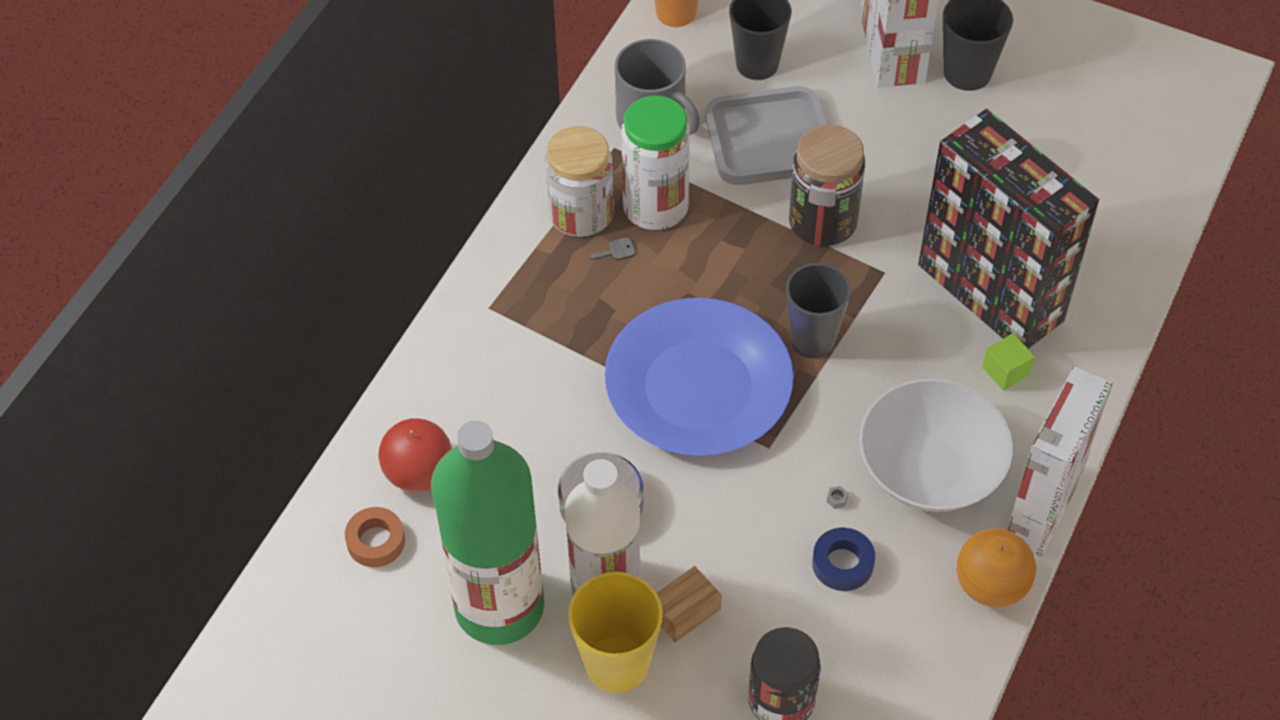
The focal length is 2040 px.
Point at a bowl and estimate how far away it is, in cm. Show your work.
Position in the image: (935, 444)
Edges: (884, 393), (986, 495)
Span in pixels = √((986 - 884)² + (495 - 393)²) = 144 px
Real span ≈ 14.5 cm
Depth = focal length × real span / span in pixels = 2040 × 14.5 / 144 = 205.4 cm
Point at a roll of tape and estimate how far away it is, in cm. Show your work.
Position in the image: (837, 574)
Edges: (812, 559), (874, 559)
Span in pixels = 874 - 812 = 62 px
Real span ≈ 6.0 cm
Depth = focal length × real span / span in pixels = 2040 × 6.0 / 62 = 197.4 cm
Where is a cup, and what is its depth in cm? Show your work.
Position in the image: (973, 41)
Edges: (943, 45), (1004, 45)
Span in pixels = 1004 - 943 = 61 px
Real span ≈ 6.7 cm
Depth = focal length × real span / span in pixels = 2040 × 6.7 / 61 = 224.1 cm
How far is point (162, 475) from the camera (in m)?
2.332
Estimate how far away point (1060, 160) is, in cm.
227.8
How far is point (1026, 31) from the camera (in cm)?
238.6
